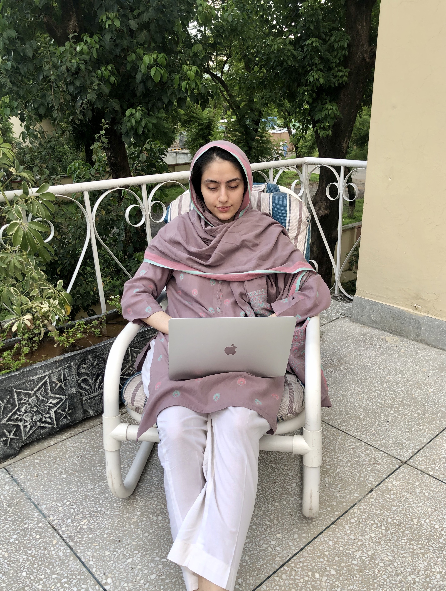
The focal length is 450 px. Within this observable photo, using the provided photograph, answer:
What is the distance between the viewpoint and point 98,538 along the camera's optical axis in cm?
153

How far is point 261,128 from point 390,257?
7.28 meters

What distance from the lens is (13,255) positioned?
1.89 metres

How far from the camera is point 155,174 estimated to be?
263cm

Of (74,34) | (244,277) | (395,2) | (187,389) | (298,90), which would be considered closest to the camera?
(187,389)

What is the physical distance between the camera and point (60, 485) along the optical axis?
69.8 inches

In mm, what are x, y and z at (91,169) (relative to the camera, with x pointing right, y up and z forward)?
(-1160, 1110, 3977)

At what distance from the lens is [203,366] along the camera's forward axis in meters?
1.48

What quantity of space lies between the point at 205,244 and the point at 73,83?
371 cm

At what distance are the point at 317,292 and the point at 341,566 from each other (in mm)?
909

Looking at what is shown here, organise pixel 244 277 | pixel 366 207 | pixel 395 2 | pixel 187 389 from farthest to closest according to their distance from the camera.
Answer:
pixel 366 207 → pixel 395 2 → pixel 244 277 → pixel 187 389

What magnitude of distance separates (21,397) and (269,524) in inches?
42.9

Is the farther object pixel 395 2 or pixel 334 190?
pixel 334 190

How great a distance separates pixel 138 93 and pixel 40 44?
1.17 meters

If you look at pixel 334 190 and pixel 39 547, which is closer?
pixel 39 547

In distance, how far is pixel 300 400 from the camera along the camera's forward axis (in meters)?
1.56

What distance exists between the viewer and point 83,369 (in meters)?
2.02

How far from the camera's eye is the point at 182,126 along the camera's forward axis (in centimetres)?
1134

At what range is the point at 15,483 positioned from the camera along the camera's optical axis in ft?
5.86

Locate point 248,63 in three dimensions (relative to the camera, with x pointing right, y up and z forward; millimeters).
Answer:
(457, 4180, 8141)

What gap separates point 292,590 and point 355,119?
26.0 feet

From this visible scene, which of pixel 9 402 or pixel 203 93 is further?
pixel 203 93

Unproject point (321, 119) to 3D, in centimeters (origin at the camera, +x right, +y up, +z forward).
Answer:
(162, 288, 737)
